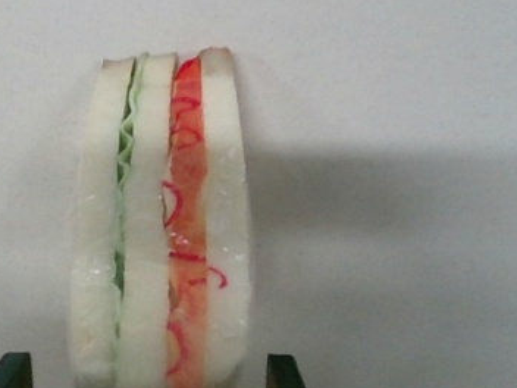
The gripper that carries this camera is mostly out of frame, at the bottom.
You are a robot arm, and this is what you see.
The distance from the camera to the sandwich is 144 mm.
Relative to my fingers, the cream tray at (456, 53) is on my right.
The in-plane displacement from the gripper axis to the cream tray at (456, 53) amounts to 106 mm right and 94 mm up.
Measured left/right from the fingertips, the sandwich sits 4 mm right.
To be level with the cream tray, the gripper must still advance 56 mm.
